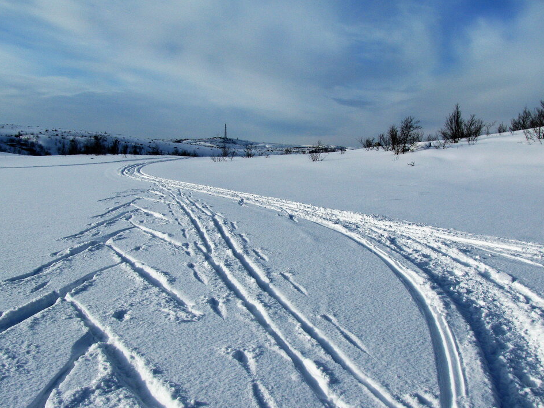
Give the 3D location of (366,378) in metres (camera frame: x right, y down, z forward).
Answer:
(0.48, 0.87, 1.61)

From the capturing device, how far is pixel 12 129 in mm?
60433

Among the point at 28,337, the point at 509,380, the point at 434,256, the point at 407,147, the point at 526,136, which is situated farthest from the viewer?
the point at 407,147

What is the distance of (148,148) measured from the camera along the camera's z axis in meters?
57.3

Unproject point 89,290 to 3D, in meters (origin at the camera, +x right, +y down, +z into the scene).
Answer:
(-1.40, 0.67, 2.59)

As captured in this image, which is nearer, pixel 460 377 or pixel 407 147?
pixel 460 377

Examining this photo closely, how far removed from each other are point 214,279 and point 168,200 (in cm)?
418

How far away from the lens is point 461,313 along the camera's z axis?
2.23 metres

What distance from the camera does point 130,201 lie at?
6396mm

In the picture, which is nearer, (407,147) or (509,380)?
(509,380)

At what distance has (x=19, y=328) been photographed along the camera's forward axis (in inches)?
81.7

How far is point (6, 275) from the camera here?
286 centimetres

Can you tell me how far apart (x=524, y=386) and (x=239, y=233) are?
3167mm

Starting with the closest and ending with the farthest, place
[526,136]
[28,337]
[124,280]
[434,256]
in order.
[28,337], [124,280], [434,256], [526,136]

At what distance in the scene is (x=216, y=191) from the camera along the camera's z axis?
25.5ft

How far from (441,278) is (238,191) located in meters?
5.41

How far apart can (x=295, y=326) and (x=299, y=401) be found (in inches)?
23.7

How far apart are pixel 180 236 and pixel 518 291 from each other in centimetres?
344

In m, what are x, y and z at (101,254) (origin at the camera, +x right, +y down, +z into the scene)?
(-1.72, 0.51, 3.41)

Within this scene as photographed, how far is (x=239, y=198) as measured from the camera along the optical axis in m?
6.76

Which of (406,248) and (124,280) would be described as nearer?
(124,280)

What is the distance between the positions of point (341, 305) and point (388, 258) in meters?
1.18

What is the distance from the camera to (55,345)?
190 centimetres
